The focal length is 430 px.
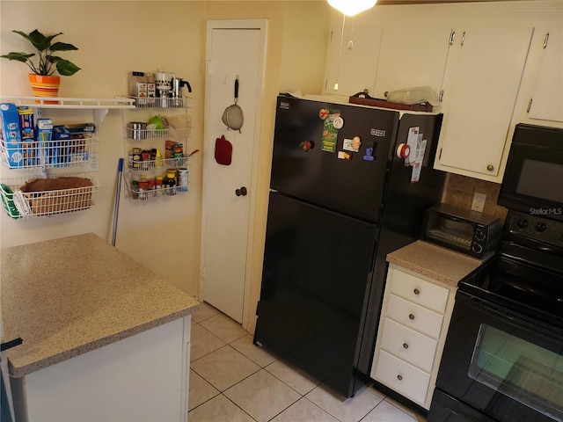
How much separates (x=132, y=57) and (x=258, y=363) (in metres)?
2.05

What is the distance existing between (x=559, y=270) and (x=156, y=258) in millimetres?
2486

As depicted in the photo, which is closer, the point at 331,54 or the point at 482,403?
the point at 482,403

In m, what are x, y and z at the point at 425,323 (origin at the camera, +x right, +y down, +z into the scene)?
(0.75, 0.59, 2.24)

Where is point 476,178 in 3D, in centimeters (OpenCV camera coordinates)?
(110, -18, 242)

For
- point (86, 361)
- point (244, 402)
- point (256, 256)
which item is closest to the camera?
point (86, 361)

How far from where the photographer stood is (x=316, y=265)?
8.04 feet

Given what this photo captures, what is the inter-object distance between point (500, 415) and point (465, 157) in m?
1.25

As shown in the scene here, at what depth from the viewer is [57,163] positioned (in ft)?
7.48

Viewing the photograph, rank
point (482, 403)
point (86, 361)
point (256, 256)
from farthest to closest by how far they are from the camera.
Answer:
1. point (256, 256)
2. point (482, 403)
3. point (86, 361)

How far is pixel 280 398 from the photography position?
8.12 ft

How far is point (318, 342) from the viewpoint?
2.53m

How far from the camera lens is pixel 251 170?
284 centimetres

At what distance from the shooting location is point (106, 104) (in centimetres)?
246

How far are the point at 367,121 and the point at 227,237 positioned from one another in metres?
1.42

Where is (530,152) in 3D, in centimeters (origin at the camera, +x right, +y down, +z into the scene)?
(116, -27, 201)

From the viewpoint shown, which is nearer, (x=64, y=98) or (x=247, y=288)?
(x=64, y=98)

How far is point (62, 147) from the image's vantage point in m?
2.26

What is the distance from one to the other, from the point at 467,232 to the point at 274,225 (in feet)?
3.60

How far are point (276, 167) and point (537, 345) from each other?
157 cm

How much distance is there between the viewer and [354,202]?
87.4 inches

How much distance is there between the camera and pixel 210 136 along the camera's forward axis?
304cm

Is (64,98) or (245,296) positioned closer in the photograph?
(64,98)
